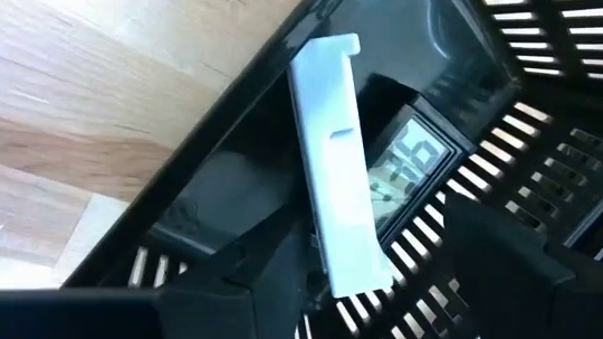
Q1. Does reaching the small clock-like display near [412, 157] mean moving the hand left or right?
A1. Right

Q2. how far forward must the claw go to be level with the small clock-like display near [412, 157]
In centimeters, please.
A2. Around 3.4 centimeters

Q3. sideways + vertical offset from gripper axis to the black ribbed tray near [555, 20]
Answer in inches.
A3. 2.1 inches right and 2.1 inches up

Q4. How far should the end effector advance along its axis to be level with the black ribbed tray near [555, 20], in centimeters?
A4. Around 2.5 centimeters

